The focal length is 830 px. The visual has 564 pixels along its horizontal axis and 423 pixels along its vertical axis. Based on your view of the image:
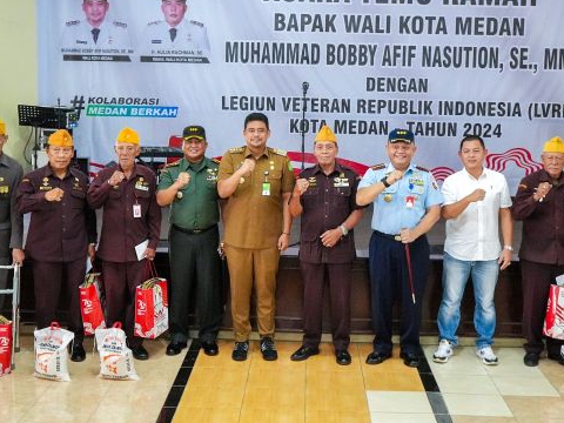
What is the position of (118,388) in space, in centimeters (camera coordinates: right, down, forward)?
(-97, 104, 497)

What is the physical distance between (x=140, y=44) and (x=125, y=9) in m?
0.43

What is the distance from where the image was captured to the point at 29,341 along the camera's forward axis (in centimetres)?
588

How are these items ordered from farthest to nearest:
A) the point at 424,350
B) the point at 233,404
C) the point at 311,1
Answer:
1. the point at 311,1
2. the point at 424,350
3. the point at 233,404

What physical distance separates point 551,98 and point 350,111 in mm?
2321

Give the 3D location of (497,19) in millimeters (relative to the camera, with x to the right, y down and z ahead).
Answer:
(2484, -2213, 9493)

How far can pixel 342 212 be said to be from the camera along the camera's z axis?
212 inches

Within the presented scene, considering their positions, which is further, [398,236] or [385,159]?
[385,159]

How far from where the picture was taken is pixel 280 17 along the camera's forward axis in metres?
9.56

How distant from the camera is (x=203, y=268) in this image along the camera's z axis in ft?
18.2

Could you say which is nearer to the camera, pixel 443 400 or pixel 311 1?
pixel 443 400

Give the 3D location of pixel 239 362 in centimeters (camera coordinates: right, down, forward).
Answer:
(-28, 98, 547)

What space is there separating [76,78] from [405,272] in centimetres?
568

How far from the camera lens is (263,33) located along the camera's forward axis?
959 cm

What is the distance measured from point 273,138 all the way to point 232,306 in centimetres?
440

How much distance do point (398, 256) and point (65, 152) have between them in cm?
224

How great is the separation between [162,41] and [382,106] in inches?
105

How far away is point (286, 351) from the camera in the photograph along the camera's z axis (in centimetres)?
571

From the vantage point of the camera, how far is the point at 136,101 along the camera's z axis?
9.65m

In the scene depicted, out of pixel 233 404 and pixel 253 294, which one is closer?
pixel 233 404

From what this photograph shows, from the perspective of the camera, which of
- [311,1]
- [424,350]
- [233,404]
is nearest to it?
[233,404]

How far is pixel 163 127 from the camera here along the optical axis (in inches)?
381

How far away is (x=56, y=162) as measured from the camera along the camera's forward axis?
530 cm
